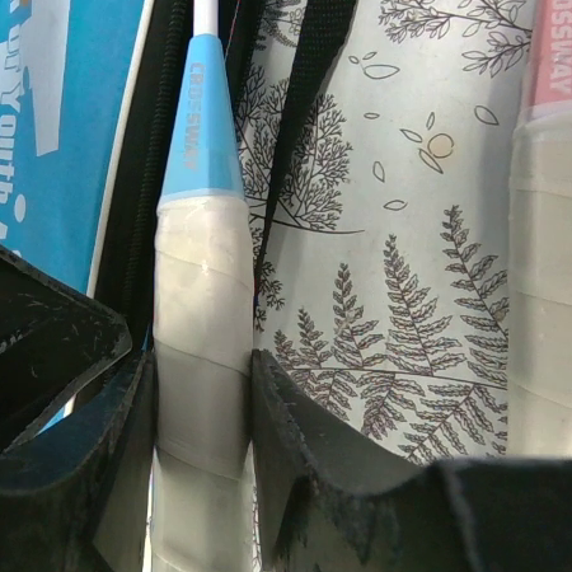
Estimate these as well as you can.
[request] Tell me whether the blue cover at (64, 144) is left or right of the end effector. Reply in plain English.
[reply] Horizontally, the blue cover at (64, 144) is offset from the gripper to the left.
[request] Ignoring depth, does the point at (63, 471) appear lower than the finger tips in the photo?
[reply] Yes.
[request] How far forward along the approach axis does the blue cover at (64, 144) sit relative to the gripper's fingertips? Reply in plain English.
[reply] In the pointing direction, the distance still to close between the jaws and the blue cover at (64, 144) is 106 mm.
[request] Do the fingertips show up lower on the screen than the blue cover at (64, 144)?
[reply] Yes.
